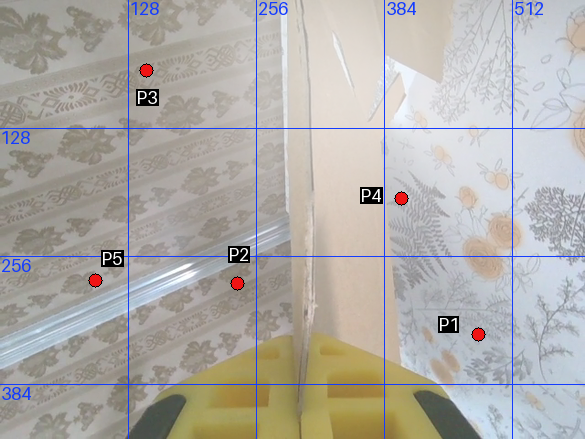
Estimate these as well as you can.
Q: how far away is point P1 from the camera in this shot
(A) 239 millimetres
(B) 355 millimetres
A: B
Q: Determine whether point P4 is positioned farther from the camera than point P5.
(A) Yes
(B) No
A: B
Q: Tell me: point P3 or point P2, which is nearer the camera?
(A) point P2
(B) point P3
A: B
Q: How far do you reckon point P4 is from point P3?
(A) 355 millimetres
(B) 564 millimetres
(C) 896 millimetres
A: A
